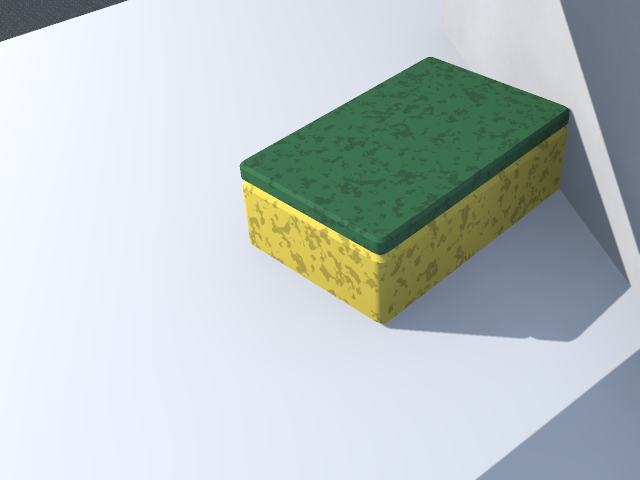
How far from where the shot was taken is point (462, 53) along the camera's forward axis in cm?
38.6

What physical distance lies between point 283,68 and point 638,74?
18.3 centimetres

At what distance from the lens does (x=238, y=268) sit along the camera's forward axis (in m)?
0.28

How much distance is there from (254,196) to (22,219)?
0.09m

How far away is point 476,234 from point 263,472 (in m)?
0.10

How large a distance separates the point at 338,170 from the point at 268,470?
9.2 cm

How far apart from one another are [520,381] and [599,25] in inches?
4.15

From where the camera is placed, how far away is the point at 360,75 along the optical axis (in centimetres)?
38.0

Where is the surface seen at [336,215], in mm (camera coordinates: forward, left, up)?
(248, -5, 7)

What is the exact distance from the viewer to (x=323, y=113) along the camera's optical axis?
35.6 cm

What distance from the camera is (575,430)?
225mm

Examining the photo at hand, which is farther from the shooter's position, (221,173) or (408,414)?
(221,173)

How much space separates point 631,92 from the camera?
0.25 meters

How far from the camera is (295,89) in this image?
0.37 meters

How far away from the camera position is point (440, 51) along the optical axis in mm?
392

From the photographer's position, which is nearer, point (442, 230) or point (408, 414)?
point (408, 414)

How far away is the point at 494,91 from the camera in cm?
29.7

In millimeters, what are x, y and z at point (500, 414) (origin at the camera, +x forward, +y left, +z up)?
(231, -47, -45)

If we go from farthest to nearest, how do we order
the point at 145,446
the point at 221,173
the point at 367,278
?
1. the point at 221,173
2. the point at 367,278
3. the point at 145,446

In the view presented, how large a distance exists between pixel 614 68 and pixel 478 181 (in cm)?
5.0

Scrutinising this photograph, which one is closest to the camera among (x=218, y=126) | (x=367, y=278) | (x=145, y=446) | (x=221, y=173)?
(x=145, y=446)

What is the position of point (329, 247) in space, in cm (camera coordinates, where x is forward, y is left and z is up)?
(25.6, -0.3, -0.2)

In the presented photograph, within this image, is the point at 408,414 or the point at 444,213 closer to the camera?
the point at 408,414
